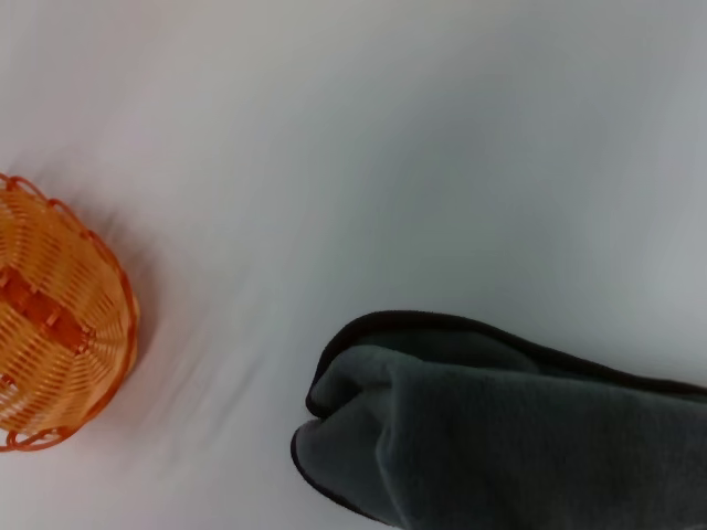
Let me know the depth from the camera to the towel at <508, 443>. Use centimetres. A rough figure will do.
Seen from the camera, the towel at <508, 443> lies at a depth of 24 centimetres.
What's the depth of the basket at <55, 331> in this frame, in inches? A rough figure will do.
From the viewpoint of this photo, the basket at <55, 331> is 13 inches away.
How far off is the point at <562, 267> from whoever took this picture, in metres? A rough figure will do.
The distance from the camera to the point at <562, 267> is 0.33 metres.
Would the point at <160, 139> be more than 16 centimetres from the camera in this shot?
Yes.
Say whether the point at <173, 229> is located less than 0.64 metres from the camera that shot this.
Yes.
